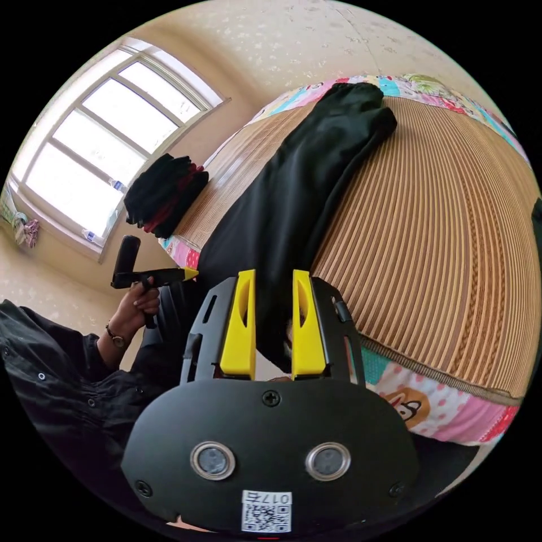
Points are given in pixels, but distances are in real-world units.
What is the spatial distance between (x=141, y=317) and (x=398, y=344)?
0.410m

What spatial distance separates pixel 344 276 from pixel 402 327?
7.9 centimetres

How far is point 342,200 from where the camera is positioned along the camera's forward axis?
19.4 cm

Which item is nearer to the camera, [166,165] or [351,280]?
[351,280]

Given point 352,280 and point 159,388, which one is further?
point 159,388

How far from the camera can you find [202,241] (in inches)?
14.17

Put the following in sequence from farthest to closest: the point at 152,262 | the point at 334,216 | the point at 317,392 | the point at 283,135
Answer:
1. the point at 152,262
2. the point at 283,135
3. the point at 334,216
4. the point at 317,392

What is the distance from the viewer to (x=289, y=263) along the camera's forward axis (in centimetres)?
18.6

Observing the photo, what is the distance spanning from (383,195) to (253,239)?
0.197 metres

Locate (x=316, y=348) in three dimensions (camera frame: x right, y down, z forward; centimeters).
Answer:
(2.0, 3.3, 6.7)

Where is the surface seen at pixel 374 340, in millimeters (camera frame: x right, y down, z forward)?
(95, 59, 123)

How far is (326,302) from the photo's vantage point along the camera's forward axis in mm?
89

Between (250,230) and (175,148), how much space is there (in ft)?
4.726

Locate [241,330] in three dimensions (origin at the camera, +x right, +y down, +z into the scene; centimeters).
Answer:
(-1.5, 2.6, 7.4)

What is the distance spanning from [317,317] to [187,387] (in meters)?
0.069

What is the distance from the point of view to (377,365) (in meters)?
0.115

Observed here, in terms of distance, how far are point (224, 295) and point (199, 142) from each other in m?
1.626

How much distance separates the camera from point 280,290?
0.183m

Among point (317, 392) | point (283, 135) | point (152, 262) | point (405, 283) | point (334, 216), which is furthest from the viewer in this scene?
point (152, 262)

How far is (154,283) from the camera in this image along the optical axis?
0.251m

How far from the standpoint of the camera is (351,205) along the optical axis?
0.609 feet

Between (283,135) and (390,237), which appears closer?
(390,237)

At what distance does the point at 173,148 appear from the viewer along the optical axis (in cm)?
90.8
